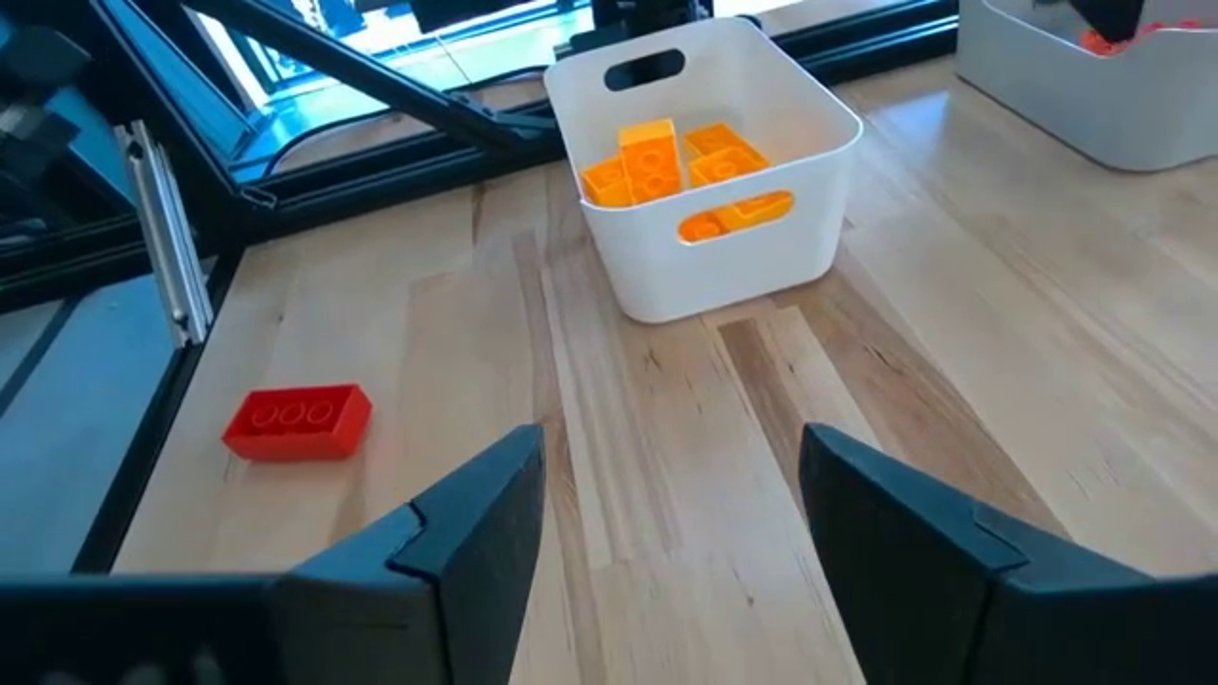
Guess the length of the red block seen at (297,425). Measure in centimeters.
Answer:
6.9
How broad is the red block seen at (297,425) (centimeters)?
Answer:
3.6
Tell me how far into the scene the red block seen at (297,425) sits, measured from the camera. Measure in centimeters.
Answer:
30.7
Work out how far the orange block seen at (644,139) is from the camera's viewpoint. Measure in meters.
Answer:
0.347
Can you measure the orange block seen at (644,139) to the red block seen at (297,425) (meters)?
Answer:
0.238
